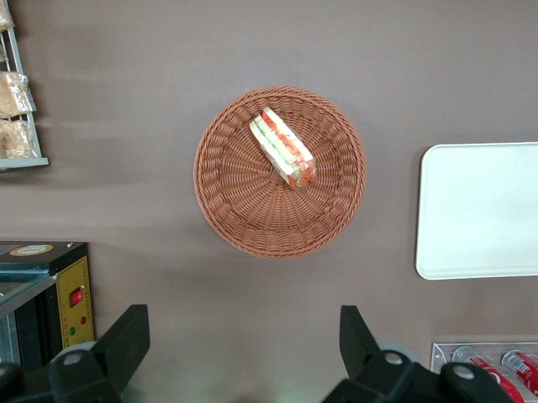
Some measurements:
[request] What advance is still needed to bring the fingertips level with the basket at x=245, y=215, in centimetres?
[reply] 44.5 centimetres
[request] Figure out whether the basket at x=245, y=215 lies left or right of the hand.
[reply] left
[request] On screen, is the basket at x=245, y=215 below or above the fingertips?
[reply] above
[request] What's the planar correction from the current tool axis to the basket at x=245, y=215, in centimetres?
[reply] left by 3.4 centimetres, down by 3.9 centimetres
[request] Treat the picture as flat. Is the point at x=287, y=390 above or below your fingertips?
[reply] below
